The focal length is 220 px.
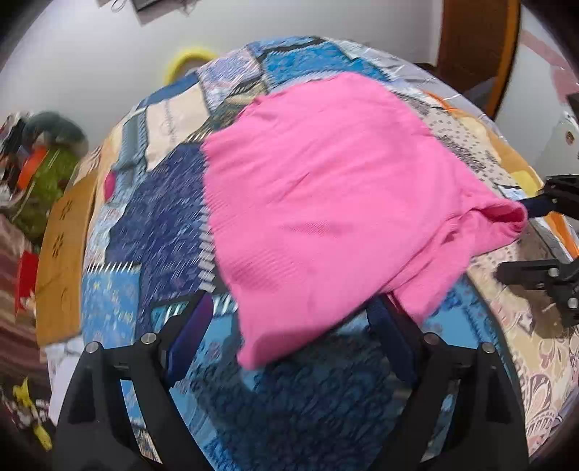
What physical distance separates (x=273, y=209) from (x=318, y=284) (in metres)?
0.09

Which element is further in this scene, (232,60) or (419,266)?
(232,60)

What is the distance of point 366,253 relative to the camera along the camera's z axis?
0.12 meters

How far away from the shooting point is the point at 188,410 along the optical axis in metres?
0.11

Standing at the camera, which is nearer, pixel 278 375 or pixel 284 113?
pixel 278 375

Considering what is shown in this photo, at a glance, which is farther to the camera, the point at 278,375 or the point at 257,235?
the point at 257,235

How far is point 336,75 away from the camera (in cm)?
28.7

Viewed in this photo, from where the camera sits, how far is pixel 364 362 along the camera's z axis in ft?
0.31

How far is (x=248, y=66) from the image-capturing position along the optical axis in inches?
18.35

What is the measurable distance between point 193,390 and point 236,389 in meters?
0.04

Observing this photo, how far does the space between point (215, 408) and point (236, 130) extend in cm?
27.8

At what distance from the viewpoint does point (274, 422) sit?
0.290ft

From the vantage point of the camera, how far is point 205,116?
16.75 inches

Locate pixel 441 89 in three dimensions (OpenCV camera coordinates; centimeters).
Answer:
(39.1, -37.1, 38.2)

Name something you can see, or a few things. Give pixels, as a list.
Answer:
- white wall [109,54]

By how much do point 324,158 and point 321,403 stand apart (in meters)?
0.19

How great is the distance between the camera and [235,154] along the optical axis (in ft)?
0.73

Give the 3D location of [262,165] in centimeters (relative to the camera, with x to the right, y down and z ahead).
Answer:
(-2.7, -6.5, 20.7)
